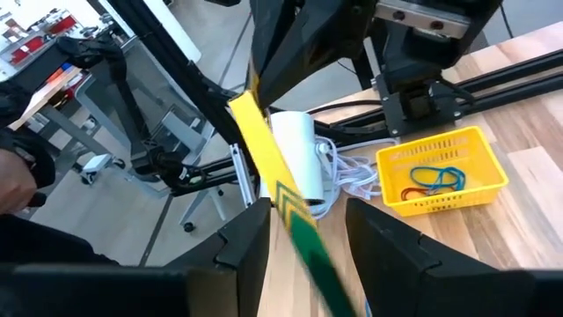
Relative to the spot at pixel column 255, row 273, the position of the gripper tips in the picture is higher.
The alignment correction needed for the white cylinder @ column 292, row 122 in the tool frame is 0.7cm right and 5.3cm down.
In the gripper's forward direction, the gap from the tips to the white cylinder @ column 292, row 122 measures 36.6cm.
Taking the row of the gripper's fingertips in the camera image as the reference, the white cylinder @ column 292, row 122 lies above it.
